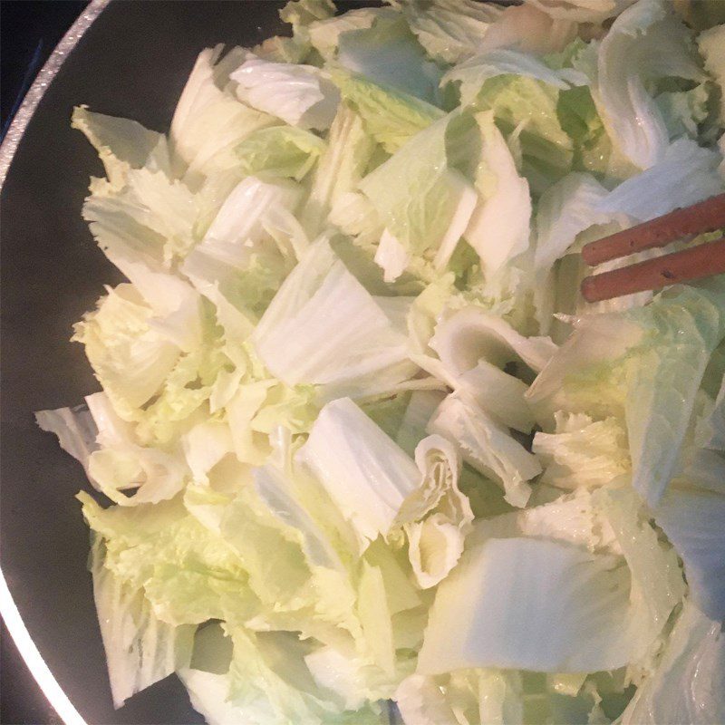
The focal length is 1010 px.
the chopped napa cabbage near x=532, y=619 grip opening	44 mm
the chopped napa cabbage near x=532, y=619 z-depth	329 mm
